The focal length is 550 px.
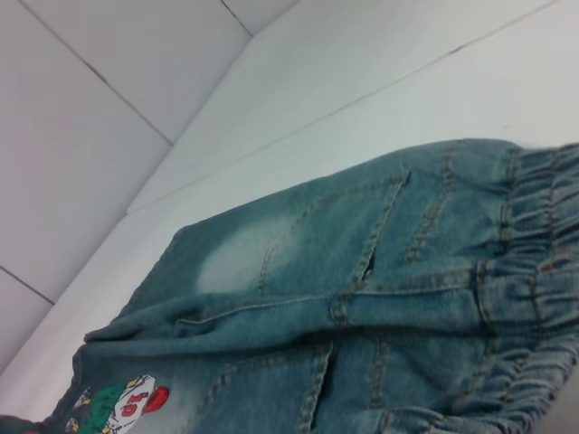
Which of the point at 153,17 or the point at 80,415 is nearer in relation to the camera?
the point at 80,415

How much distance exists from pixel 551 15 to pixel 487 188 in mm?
188

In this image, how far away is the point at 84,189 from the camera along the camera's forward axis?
99.3cm

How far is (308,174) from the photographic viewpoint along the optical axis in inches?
21.73

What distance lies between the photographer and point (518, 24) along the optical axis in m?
0.46

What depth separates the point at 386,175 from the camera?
43.1cm

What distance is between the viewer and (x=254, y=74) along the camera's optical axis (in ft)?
3.42

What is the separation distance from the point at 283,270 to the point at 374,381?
0.559ft

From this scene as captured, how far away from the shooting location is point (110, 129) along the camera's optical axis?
1.04 m

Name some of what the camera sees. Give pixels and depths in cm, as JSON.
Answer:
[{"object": "waistband", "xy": [526, 270], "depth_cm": 27.3}]

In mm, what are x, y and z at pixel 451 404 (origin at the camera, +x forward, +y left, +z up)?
(253, -72, -85)

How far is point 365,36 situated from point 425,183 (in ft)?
1.31

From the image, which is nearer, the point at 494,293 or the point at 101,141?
the point at 494,293

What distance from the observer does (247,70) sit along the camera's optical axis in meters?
1.13

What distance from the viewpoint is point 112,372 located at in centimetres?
55.5

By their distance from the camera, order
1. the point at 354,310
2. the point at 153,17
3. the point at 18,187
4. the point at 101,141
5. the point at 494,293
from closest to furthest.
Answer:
the point at 494,293, the point at 354,310, the point at 18,187, the point at 101,141, the point at 153,17

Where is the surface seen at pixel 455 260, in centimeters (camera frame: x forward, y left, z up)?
(28.8, -8.4, -2.2)

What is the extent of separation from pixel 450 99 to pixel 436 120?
24 millimetres
